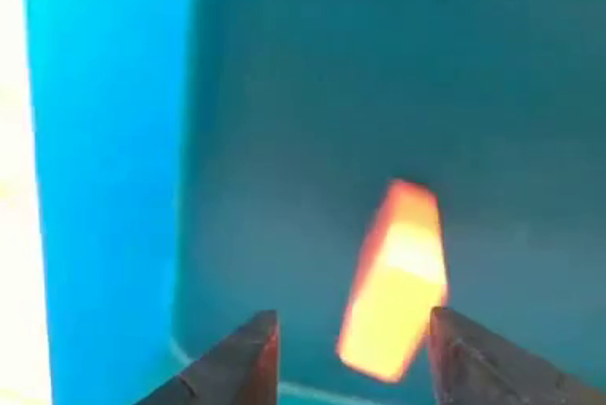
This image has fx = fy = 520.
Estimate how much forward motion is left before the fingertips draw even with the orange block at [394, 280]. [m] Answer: approximately 0.008 metres
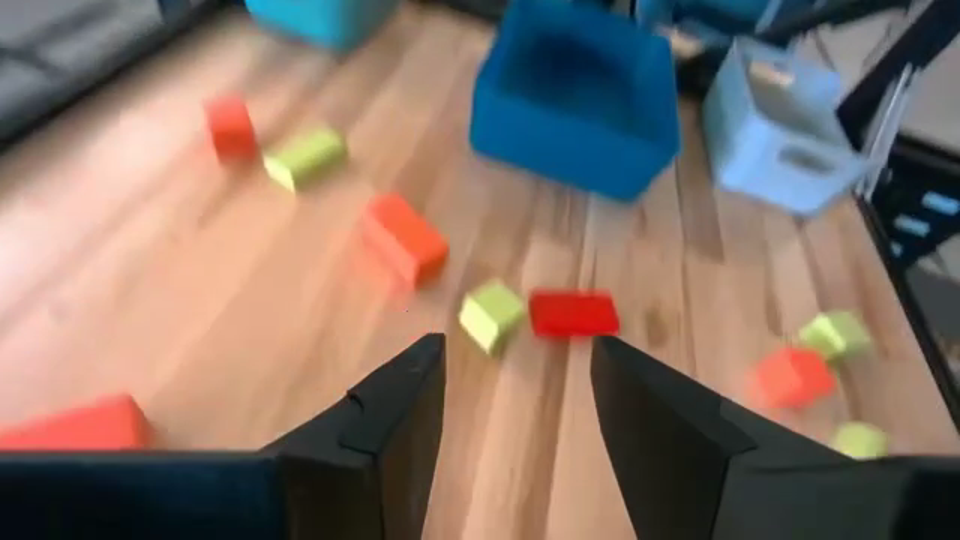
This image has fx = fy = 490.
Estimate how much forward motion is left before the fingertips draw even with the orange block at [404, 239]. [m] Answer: approximately 0.214 metres
